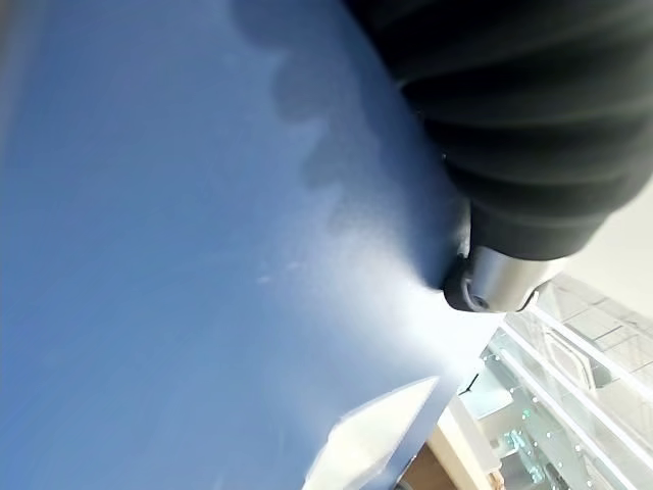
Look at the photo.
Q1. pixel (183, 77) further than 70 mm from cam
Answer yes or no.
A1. no

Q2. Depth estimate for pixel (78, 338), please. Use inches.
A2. The depth is 2.5 in.

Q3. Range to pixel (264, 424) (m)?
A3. Somewhere near 0.111 m.

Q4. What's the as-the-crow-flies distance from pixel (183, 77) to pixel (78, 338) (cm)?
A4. Estimated: 5.3 cm.

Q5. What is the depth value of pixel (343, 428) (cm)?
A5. It's 12.0 cm away.

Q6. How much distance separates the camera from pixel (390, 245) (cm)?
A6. Maybe 8.8 cm.

